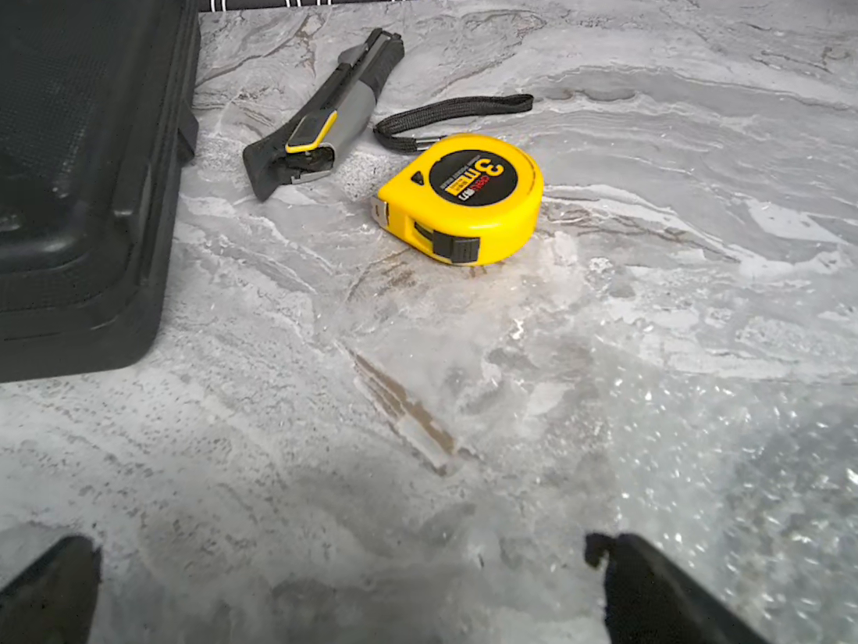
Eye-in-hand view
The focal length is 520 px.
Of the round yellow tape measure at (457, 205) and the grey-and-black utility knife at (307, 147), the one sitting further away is the grey-and-black utility knife.
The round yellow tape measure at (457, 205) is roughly 5.7cm across.
